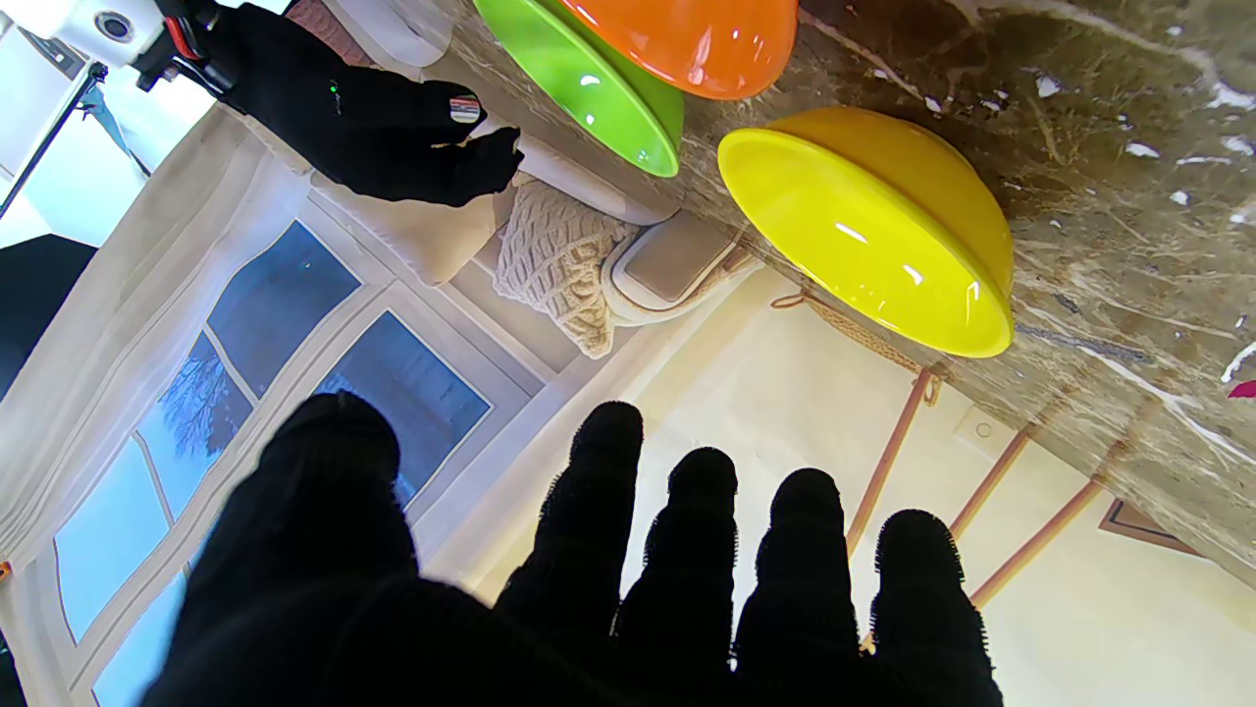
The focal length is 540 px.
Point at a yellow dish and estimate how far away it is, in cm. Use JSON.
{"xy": [835, 199], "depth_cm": 26.5}
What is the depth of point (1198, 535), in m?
0.396
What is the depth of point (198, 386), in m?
0.726
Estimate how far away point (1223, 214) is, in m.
0.150
